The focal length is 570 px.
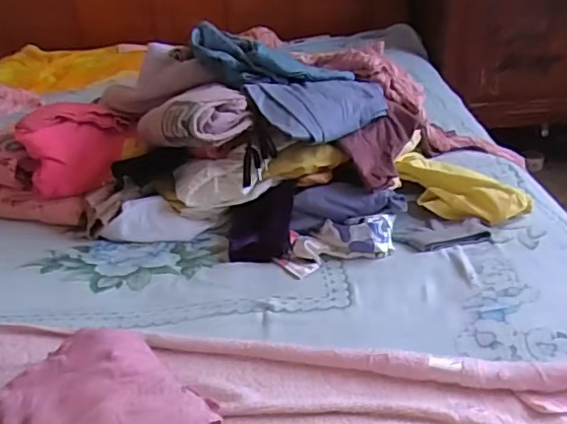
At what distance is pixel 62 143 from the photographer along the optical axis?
1042mm

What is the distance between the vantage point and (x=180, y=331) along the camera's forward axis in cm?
77.5

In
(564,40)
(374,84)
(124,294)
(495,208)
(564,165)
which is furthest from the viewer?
(564,165)

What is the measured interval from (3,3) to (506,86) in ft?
6.886

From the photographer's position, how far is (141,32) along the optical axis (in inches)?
96.81

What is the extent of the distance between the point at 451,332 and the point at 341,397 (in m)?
0.188

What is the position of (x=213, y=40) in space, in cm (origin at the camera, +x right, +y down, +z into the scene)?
(-12.7, -31.3, 103.9)

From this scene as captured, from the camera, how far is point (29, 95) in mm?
1909

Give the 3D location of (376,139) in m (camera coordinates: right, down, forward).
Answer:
(0.172, -0.134, 1.055)

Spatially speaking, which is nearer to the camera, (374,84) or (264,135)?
(264,135)

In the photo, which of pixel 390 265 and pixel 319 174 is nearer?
pixel 390 265

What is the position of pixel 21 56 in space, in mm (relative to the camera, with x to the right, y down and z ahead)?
(-1016, -606, 2217)

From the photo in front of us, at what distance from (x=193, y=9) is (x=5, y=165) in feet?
5.114

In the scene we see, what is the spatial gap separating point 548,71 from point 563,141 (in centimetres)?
31.4

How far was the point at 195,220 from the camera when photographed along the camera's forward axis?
1.042 metres

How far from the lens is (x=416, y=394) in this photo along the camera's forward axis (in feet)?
2.112

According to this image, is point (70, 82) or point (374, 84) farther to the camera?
point (70, 82)

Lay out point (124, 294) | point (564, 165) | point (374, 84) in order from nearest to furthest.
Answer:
point (124, 294), point (374, 84), point (564, 165)

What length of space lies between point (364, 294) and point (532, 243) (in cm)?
31.7

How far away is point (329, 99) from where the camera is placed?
3.414ft

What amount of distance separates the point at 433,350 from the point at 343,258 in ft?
0.822

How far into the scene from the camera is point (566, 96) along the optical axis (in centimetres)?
220.3

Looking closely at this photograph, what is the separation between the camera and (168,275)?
91.6 cm
